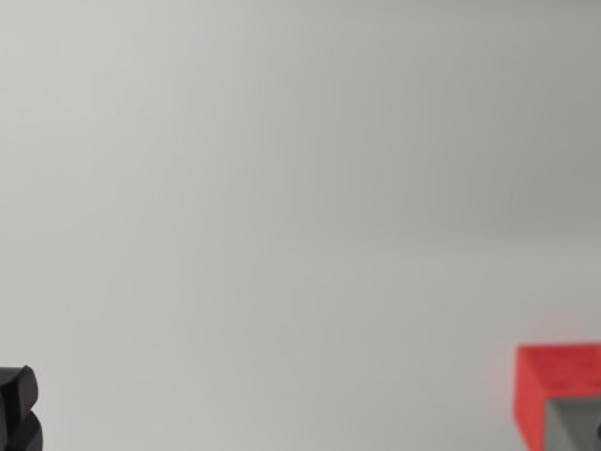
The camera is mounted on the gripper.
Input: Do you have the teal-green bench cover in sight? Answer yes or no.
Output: No
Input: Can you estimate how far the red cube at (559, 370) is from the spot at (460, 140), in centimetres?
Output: 15.6 centimetres
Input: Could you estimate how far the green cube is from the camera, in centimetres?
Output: Not in this picture
